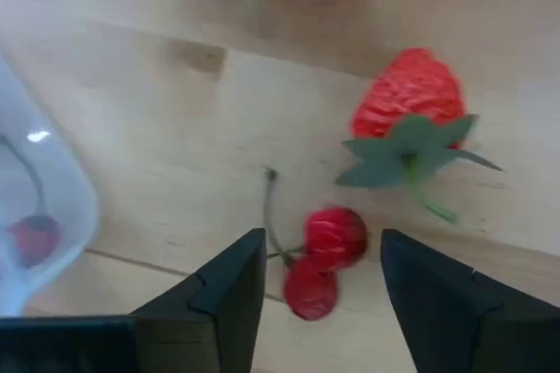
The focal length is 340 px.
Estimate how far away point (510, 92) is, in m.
0.105
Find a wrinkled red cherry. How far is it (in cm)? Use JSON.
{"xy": [309, 286], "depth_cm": 11.6}
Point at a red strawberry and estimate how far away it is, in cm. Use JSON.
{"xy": [416, 88], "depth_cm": 8.3}
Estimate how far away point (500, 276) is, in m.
0.119
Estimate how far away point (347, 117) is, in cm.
11.2
